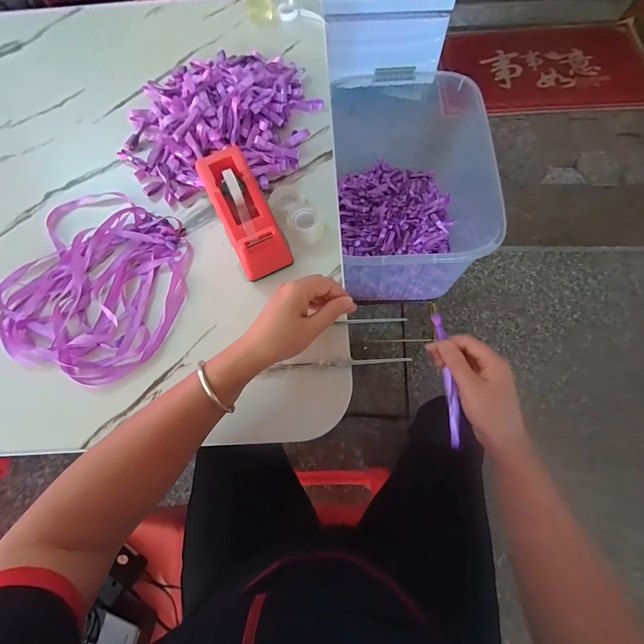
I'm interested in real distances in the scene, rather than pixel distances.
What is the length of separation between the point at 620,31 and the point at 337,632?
274.3cm

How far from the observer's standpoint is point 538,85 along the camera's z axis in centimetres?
157.8

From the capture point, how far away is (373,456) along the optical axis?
3.355 feet

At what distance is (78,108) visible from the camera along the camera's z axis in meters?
0.54

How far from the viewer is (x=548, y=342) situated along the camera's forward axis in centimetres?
113.0

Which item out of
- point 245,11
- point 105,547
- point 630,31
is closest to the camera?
point 105,547

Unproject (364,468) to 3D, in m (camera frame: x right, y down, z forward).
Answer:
(0.131, 0.454, 1.014)

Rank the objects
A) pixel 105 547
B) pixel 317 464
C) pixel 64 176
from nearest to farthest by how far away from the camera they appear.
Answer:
1. pixel 105 547
2. pixel 64 176
3. pixel 317 464

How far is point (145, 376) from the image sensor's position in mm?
379

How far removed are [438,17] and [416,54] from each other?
0.414 feet

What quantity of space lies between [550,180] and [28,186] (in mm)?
1680

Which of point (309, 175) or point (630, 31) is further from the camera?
point (630, 31)

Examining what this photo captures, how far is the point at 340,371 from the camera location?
1.188 ft

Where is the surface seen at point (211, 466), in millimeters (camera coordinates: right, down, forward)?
(-177, 231, 522)

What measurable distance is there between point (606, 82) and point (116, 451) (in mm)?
2337

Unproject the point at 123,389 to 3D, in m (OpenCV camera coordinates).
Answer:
(-0.229, 0.078, 0.377)

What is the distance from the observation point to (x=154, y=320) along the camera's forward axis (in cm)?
39.9

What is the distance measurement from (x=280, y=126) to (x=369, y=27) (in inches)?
44.32

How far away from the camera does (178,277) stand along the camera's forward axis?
0.42 meters

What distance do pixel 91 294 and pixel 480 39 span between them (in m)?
2.24

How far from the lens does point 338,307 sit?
32.1 centimetres

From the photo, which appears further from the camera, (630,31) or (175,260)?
(630,31)

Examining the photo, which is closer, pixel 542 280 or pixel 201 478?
pixel 201 478
